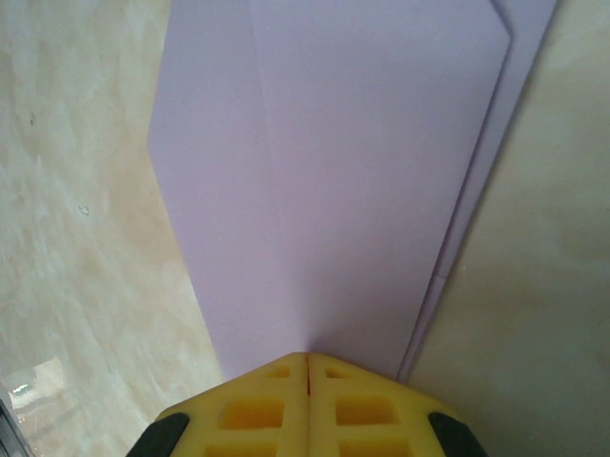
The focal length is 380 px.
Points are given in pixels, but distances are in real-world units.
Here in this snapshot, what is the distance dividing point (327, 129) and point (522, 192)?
4.1cm

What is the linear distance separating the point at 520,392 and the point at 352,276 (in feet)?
0.127

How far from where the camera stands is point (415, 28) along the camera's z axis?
69mm

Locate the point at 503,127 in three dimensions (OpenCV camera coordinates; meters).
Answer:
(0.034, -0.018, 0.065)

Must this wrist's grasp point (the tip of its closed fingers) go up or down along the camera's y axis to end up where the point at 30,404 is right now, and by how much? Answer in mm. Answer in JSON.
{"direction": "down", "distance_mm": 66}

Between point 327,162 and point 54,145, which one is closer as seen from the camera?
point 327,162

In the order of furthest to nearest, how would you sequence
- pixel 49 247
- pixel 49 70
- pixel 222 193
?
pixel 49 247
pixel 49 70
pixel 222 193

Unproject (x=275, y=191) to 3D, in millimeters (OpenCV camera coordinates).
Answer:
(-7, -10, 94)

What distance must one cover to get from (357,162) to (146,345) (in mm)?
108

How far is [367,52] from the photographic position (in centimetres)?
7.5

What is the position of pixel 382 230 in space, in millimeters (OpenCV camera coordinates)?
(16, 0, 78)

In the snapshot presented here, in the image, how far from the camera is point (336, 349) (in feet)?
0.296

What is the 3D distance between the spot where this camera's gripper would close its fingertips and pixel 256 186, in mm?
49

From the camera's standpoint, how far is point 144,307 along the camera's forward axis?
5.34 inches

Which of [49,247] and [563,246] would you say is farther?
[49,247]

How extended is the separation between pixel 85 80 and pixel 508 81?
14.4 cm

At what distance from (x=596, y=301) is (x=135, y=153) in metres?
0.130

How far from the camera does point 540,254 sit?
0.209ft

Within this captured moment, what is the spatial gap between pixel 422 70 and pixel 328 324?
0.192 ft

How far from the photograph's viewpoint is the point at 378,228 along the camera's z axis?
79 millimetres

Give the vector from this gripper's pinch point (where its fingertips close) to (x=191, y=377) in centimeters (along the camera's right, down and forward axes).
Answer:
(-3.9, 1.3, 3.2)

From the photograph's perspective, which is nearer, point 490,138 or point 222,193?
point 490,138

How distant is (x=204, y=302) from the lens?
0.116 m

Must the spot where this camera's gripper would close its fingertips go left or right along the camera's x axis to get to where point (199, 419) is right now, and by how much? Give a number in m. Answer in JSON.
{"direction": "left", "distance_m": 0.018}

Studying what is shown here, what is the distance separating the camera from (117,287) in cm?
14.5

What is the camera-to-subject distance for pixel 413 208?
0.074m

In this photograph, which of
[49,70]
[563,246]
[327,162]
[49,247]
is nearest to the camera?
[563,246]
